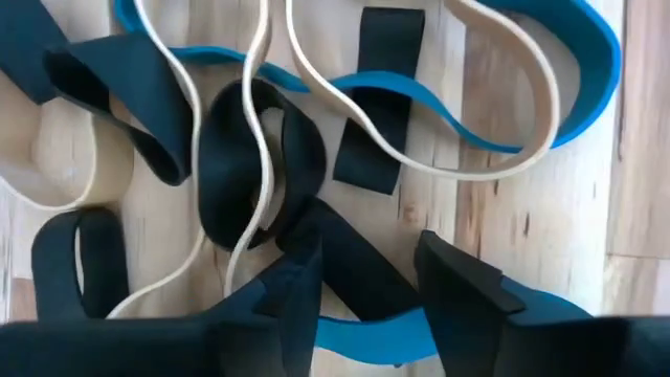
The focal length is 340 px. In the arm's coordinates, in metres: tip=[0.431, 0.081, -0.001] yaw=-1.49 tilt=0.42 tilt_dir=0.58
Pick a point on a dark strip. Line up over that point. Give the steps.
Dark strip: pixel (392, 26)
Spot straight below the gripper: (374, 246)
Offset right in the picture: about 0.007 m
Offset up in the picture: about 0.069 m
Picture right, in the arm's axes = (cos(yaw), sin(yaw)) = (cos(-1.49), sin(-1.49)) = (0.081, -0.997)
Picture up, in the arm's axes = (-sin(yaw), cos(yaw)) = (0.997, 0.081)
Move = offset right * picture right + offset up * picture up = 0.007 * (0.081, -0.997) + 0.069 * (0.997, 0.081) = (0.069, -0.001) m
Target = tip + move = (0.431, 0.081) + (0.069, -0.001) = (0.500, 0.080) m
Length of the move = sqrt(0.069^2 + (-0.001)^2) = 0.069 m
Lined up already (within 0.02 m)? 0.069 >= 0.02, so no
